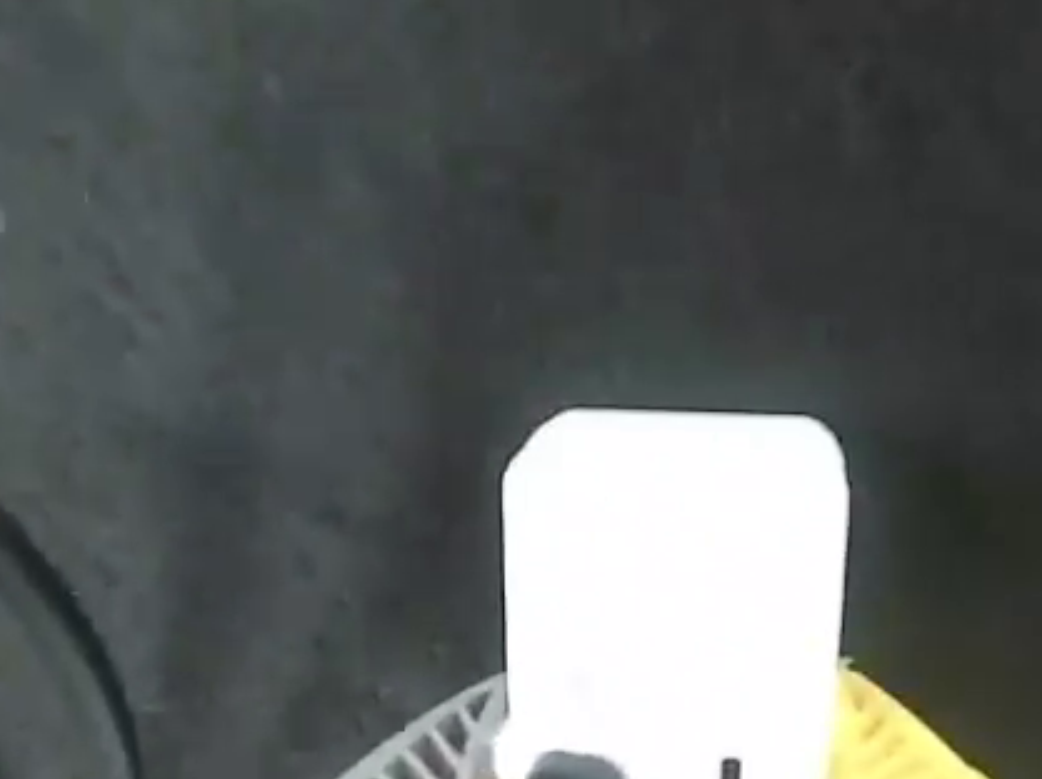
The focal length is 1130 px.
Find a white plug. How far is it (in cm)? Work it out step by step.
Location: (675, 540)
Edge pixels: (507, 686), (837, 696)
Size in pixels = √((837 − 507)² + (696 − 686)²) = 330 px
Physical size ≈ 3.2 cm
Depth = focal length × physical size / size in pixels = 1130 × 3.2 / 330 = 11.0 cm
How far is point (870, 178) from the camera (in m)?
0.11
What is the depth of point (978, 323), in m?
0.11
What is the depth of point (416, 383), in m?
0.12
